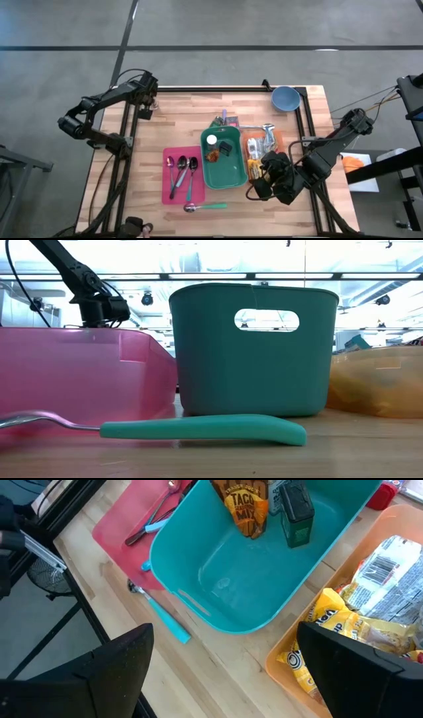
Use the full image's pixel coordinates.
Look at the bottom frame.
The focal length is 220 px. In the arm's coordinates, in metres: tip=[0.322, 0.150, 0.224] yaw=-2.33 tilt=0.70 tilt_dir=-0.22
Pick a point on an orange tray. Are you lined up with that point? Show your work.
Orange tray: at (357, 555)
Where the gripper would land if lowered vertically: (274, 642)
Offset right in the picture ≈ 0.106 m
Offset up in the picture ≈ 0.108 m
Picture right, in the arm's axes = (cos(yaw), sin(yaw)) = (cos(-2.33), sin(-2.33)) = (-0.688, -0.725)
Picture up, in the arm's axes = (-sin(yaw), cos(yaw)) = (0.725, -0.688)
Move = offset right × picture right + offset up × picture up = 0.106 × (-0.688, -0.725) + 0.108 × (0.725, -0.688) = (0.005, -0.151) m
New position = tip + move = (0.322, 0.150) + (0.005, -0.151) = (0.327, -0.001) m
Length of the move = √(0.005² + (-0.151)²) = 0.151 m
Lined up (within 0.02 m)? 0.151 ≥ 0.02, so no
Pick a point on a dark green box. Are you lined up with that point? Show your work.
Dark green box: at (296, 510)
Where the gripper would land if lowered vertically: (274, 642)
Offset right in the picture ≈ 0.039 m
Offset up in the picture ≈ 0.164 m
Picture right, in the arm's axes = (cos(yaw), sin(yaw)) = (cos(-2.33), sin(-2.33)) = (-0.688, -0.725)
Picture up, in the arm's axes = (-sin(yaw), cos(yaw)) = (0.725, -0.688)
Move = offset right × picture right + offset up × picture up = 0.039 × (-0.688, -0.725) + 0.164 × (0.725, -0.688) = (0.092, -0.141) m
New position = tip + move = (0.322, 0.150) + (0.092, -0.141) = (0.414, 0.009) m
Length of the move = √(0.092² + (-0.141)²) = 0.168 m
Lined up (within 0.02 m)? 0.168 ≥ 0.02, so no
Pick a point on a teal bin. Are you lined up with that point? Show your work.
Teal bin: at (257, 566)
Where the gripper would land if lowered vertically: (274, 642)
Offset right in the picture ≈ -0.027 m
Offset up in the picture ≈ 0.124 m
Picture right, in the arm's axes = (cos(yaw), sin(yaw)) = (cos(-2.33), sin(-2.33)) = (-0.688, -0.725)
Picture up, in the arm's axes = (-sin(yaw), cos(yaw)) = (0.725, -0.688)
Move = offset right × picture right + offset up × picture up = -0.027 × (-0.688, -0.725) + 0.124 × (0.725, -0.688) = (0.108, -0.066) m
New position = tip + move = (0.322, 0.150) + (0.108, -0.066) = (0.430, 0.084) m
Length of the move = √(0.108² + (-0.066)²) = 0.127 m
Lined up (within 0.02 m)? 0.127 ≥ 0.02, so no
